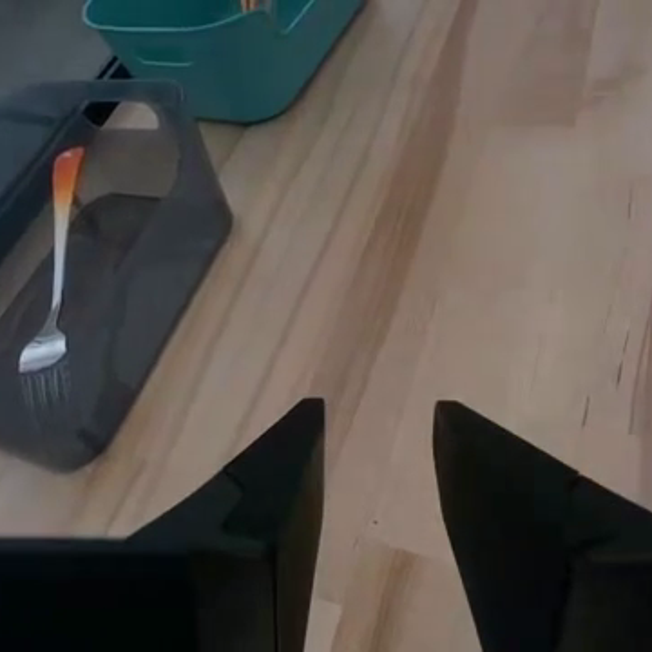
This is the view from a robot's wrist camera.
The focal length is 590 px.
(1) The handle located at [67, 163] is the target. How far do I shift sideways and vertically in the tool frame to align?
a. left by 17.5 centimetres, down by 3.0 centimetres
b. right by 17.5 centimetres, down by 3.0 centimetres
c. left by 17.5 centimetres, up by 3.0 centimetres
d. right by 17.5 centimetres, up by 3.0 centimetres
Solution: c. left by 17.5 centimetres, up by 3.0 centimetres
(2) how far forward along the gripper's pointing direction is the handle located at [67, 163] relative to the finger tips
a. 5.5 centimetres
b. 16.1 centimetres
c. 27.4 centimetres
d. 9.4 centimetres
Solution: c. 27.4 centimetres
